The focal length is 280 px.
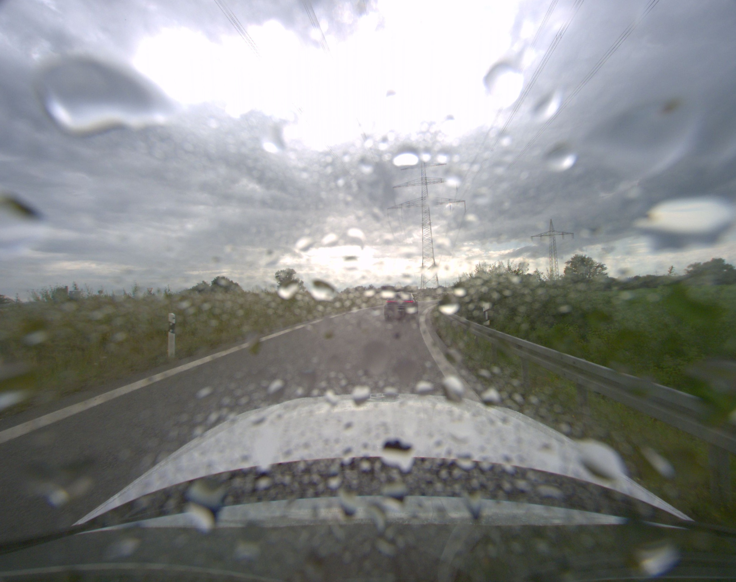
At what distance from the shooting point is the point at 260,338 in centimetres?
880

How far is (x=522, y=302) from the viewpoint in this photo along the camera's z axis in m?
14.5

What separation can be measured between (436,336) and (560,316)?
6.77 metres

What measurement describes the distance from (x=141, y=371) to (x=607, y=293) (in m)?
18.4

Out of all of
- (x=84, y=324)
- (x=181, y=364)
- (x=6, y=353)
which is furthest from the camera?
(x=84, y=324)

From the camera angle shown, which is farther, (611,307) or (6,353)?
(611,307)

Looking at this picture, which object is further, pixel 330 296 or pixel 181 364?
pixel 330 296

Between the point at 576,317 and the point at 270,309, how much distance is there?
57.3 feet

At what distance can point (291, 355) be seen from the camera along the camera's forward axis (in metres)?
6.61

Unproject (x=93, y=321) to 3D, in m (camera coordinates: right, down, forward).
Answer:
(-9.66, 1.09, 9.52)

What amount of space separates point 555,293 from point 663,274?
18.3 feet

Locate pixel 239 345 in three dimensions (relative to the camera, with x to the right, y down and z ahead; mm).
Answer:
(-3741, 1541, 7695)

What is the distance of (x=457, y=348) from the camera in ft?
24.0

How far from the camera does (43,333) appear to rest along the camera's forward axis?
801 centimetres

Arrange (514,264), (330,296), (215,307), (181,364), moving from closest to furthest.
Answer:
1. (181,364)
2. (215,307)
3. (514,264)
4. (330,296)

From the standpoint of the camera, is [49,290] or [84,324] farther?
[49,290]

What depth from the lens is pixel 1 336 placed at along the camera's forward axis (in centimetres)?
723

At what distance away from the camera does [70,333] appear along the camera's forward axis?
873cm

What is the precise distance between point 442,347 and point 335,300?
26247mm

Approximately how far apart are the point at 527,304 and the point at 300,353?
1106 centimetres

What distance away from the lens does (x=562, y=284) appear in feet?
39.7

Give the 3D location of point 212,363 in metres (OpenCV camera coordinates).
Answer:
(-3.57, 1.64, 6.13)

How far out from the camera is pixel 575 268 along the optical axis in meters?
12.0
